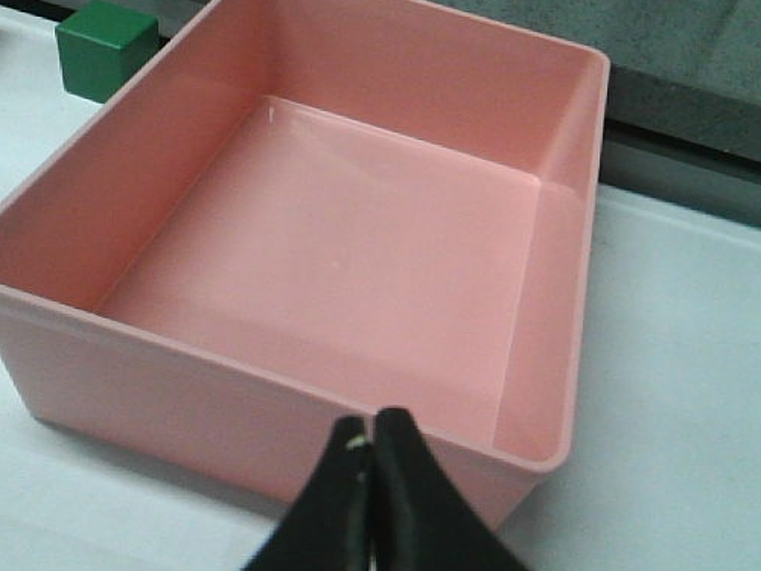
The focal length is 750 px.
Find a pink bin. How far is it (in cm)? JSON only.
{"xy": [323, 218], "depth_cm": 47.4}
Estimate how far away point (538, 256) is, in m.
0.452
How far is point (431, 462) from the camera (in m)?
0.096
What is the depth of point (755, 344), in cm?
46.3
